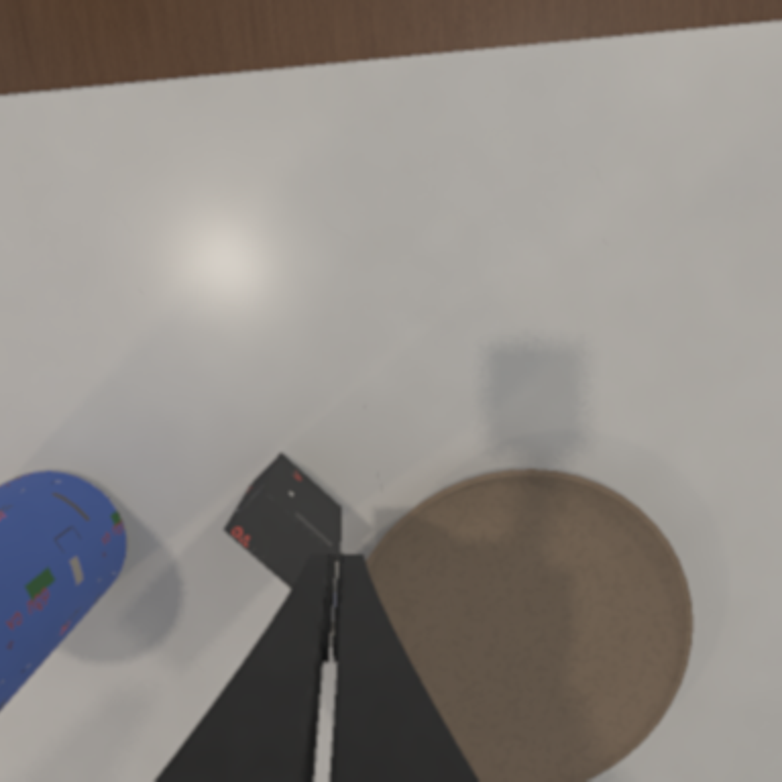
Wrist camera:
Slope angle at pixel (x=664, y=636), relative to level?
23 degrees
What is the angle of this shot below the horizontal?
81 degrees
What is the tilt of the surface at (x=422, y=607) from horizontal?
0 degrees
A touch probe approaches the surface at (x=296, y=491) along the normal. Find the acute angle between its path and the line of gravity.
90 degrees
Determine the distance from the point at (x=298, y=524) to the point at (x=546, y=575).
133 millimeters
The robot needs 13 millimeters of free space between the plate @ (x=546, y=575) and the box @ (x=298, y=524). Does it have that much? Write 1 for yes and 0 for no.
1
